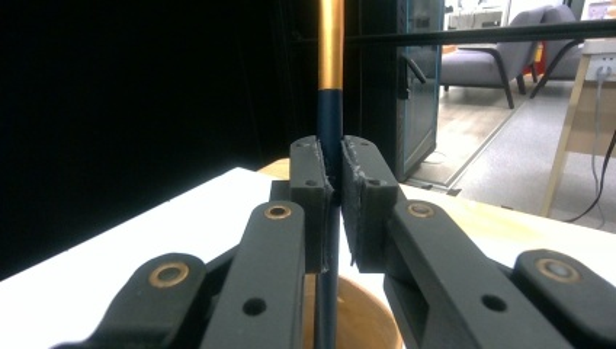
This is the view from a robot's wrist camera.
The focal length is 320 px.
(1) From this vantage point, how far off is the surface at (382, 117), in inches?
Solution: It's about 54.6 inches away.
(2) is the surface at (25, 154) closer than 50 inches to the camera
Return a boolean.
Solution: True
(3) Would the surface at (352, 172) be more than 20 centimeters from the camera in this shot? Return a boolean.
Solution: False
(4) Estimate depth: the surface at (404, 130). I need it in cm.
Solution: 152.3 centimeters.
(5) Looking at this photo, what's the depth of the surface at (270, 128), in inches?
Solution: It's 57.2 inches away.
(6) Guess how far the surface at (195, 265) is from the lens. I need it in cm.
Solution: Looks like 6.1 centimeters.
